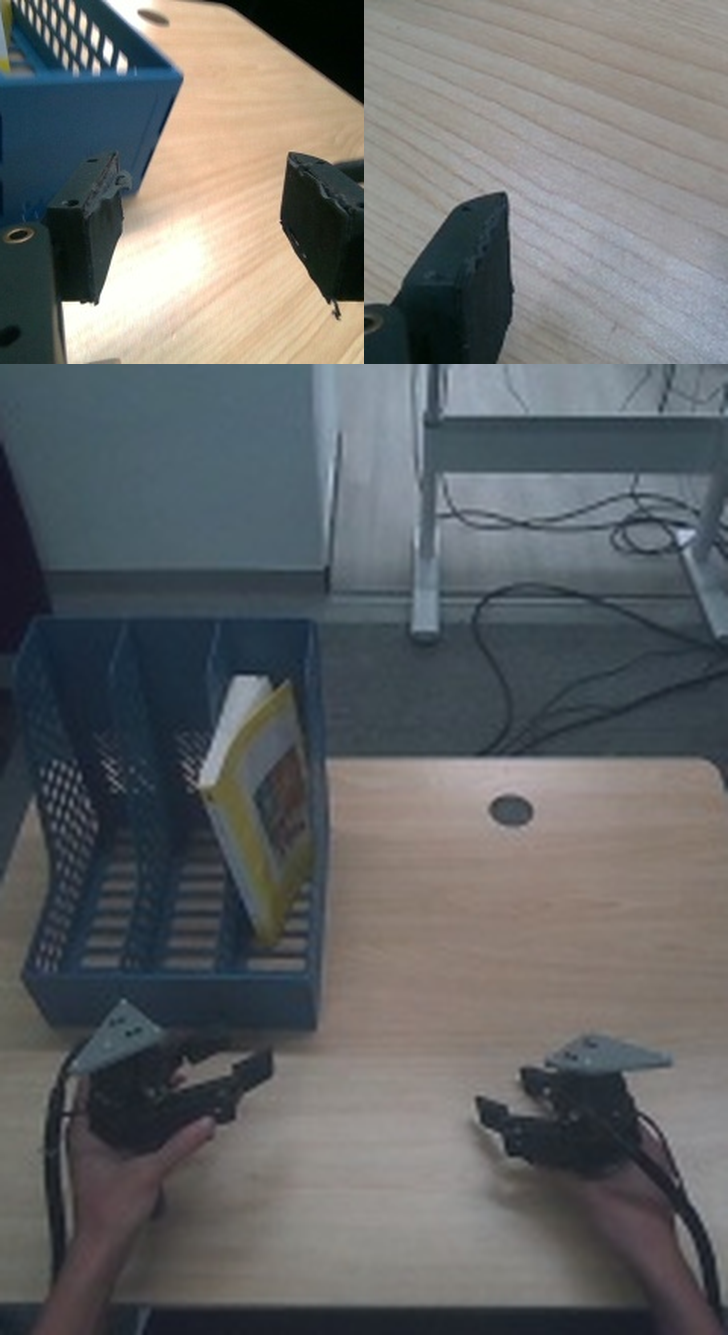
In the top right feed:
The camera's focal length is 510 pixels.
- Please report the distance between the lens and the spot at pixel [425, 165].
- 0.151 m
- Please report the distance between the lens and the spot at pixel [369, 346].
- 0.062 m
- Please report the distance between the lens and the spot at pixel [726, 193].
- 0.119 m
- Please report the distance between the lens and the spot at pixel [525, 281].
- 0.120 m
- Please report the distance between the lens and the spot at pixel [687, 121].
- 0.135 m
